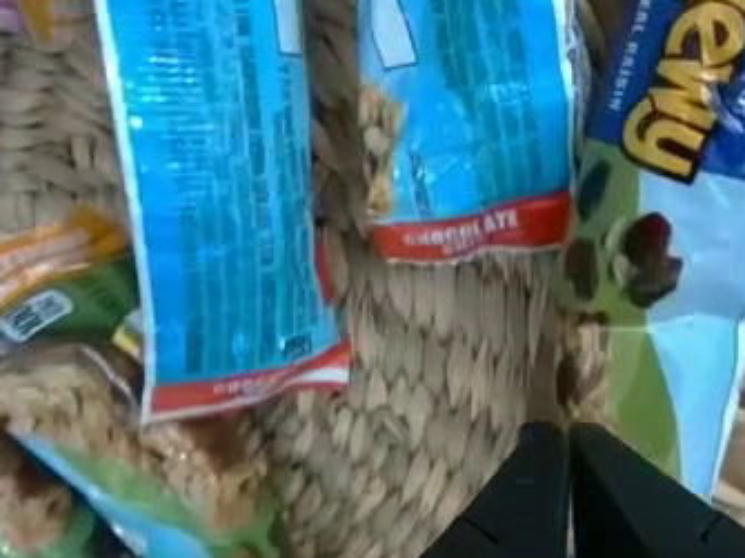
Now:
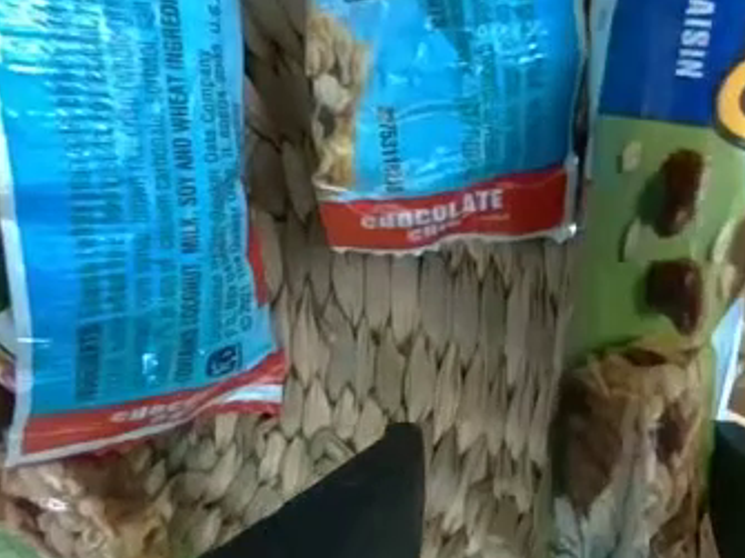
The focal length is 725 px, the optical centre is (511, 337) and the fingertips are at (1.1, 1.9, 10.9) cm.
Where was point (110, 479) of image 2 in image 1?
[215, 437]
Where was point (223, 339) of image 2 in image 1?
[295, 330]
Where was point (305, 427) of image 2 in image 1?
[367, 404]
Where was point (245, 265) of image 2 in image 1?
[312, 274]
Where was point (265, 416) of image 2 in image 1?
[336, 394]
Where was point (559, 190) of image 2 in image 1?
[563, 210]
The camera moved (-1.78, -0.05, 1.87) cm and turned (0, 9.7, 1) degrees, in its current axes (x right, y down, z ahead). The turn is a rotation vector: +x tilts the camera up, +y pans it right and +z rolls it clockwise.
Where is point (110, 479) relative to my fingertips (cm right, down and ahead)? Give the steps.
In image 1: (215, 437)
Lens distortion: small
With the camera's turn undone = (215, 437) rotated by (0, -9.7, -1) degrees = (62, 453)
Disparity in x = 62 - 110 = -48 px
Pixels from centre = 62 - 511 = -449 px
Depth = (focal length * move right - pixels from centre * move ahead) / disparity = (725 * (-1.78) - (-449) * 1.87) / (-48) = (-1290.5 - (-839.63)) / (-48) = -450.87 / (-48) = 9.4 cm
Right of the camera = (x - centre x) * depth / focal length = (110 - 511) * 9.4 / 725 = -5.2 cm
Down from the camera = (y - centre y) * depth / focal length = (479 - 337) * 9.4 / 725 = 1.8 cm
From the fingertips = (right, down, depth) - fingertips = (-5.2, 1.8, 9.4) - (1.1, 1.9, 10.9) = (-6.3, -0.1, -1.5) cm
Would the fingertips close on that exact spot? no
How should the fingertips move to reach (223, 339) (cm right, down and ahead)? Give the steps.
In image 1: (295, 330)
Lens distortion: small
With the camera's turn undone = (295, 330) rotated by (0, -9.7, -1) degrees = (153, 335)
Disparity in x = 153 - 223 = -70 px
Pixels from centre = 153 - 511 = -358 px
Depth = (focal length * move right - pixels from centre * move ahead) / disparity = (725 * (-1.78) - (-358) * 1.87) / (-70) = (-1290.5 - (-669.46)) / (-70) = -621.04 / (-70) = 8.9 cm
Right of the camera = (x - centre x) * depth / focal length = (223 - 511) * 8.9 / 725 = -3.5 cm
Down from the camera = (y - centre y) * depth / focal length = (339 - 337) * 8.9 / 725 = 0.0 cm
From the fingertips = (right, down, depth) - fingertips = (-3.5, 0.0, 8.9) - (1.1, 1.9, 10.9) = (-4.6, -1.9, -2.0) cm
Would the fingertips close on that exact spot? no
